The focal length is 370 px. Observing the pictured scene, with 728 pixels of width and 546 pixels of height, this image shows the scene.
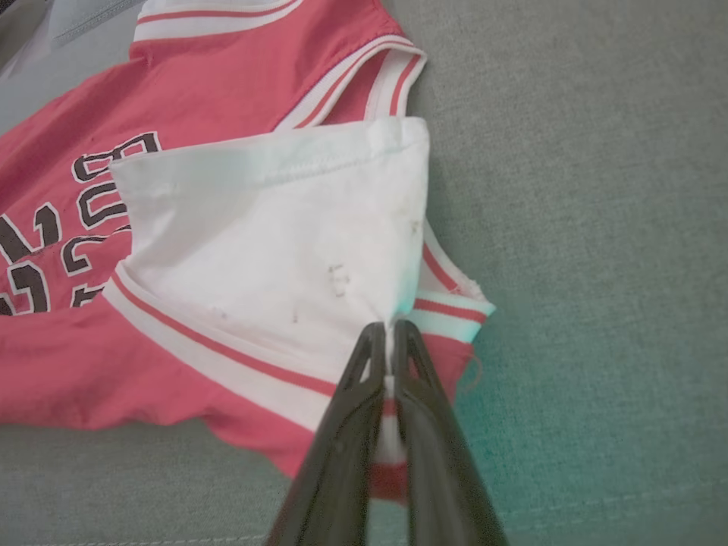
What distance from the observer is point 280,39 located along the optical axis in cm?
20.8

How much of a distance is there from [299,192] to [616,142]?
0.127 m

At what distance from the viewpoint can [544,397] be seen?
124 mm

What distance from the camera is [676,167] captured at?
0.438 feet

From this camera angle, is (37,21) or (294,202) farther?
(37,21)

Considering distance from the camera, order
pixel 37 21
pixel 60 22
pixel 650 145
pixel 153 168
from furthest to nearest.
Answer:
pixel 37 21 > pixel 60 22 > pixel 153 168 > pixel 650 145

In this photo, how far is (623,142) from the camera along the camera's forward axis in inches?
5.61

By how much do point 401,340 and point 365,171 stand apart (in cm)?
7.9

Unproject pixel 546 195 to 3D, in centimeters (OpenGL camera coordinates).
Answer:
(7.1, 3.0, -14.5)

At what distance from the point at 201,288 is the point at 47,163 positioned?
0.185m

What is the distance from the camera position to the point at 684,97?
0.465 feet

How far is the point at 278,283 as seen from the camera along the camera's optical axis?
0.136 metres

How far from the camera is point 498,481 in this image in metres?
0.122

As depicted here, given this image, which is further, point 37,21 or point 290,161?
point 37,21

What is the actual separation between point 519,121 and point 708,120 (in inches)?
2.75

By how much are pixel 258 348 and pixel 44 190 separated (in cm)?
20.8

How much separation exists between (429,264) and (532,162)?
0.065 metres

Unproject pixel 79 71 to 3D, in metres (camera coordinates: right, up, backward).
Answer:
(-0.231, 0.164, -0.320)

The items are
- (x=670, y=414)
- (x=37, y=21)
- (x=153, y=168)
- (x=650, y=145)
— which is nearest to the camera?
(x=670, y=414)

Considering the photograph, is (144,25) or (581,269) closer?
(581,269)

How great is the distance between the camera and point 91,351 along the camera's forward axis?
0.157 meters

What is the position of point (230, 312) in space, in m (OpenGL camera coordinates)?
(-0.048, -0.014, -0.136)

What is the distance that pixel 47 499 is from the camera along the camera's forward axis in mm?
180
